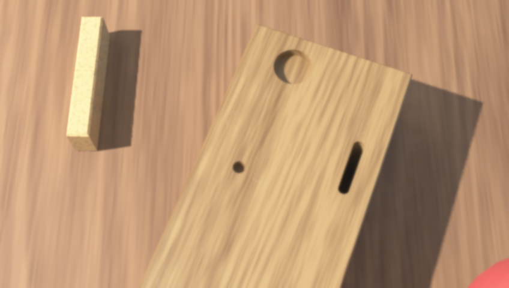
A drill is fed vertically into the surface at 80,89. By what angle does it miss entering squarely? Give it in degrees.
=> 0°
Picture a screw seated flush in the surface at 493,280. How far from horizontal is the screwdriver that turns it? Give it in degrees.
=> 27°
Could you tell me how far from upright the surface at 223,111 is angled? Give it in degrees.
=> 90°
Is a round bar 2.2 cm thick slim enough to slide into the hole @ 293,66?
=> no
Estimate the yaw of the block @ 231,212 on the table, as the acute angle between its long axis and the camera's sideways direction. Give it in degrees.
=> 69°
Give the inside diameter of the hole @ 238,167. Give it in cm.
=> 0.4 cm
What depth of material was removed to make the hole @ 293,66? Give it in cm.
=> 0.4 cm
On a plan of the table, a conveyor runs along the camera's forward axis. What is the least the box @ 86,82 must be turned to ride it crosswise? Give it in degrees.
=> 89°
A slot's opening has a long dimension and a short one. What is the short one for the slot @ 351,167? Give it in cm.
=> 0.4 cm
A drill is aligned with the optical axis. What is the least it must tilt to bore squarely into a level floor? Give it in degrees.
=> 23°
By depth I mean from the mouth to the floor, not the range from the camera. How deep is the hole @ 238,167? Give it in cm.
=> 0.4 cm
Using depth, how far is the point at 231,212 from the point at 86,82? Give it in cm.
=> 8.5 cm
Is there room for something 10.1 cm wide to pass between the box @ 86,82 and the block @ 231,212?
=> no
